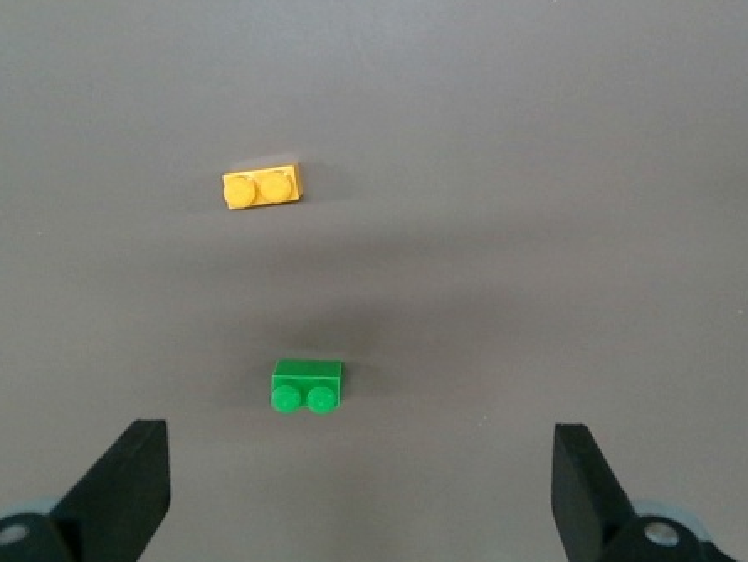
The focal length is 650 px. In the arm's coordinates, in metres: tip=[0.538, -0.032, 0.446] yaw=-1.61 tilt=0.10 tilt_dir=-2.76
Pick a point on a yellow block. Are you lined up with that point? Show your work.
Yellow block: pixel (263, 189)
Spot straight below the gripper: (374, 170)
Gap right in the picture ≈ -0.096 m
Gap up in the picture ≈ -0.007 m
Picture right, in the arm's axes = (cos(yaw), sin(yaw)) = (cos(-1.61), sin(-1.61)) = (-0.039, -0.999)
Picture up, in the arm's axes = (-sin(yaw), cos(yaw)) = (0.999, -0.039)
Move = gap right · picture right + gap up · picture up = -0.096 · (-0.039, -0.999) + (-0.007) · (0.999, -0.039) = (-0.003, 0.096) m
Goal = tip + move = (0.538, -0.032) + (-0.003, 0.096) = (0.535, 0.064) m
Length of the move = √((-0.003)² + 0.096²) = 0.096 m
Lined up (within 0.02 m)? 0.096 ≥ 0.02, so no
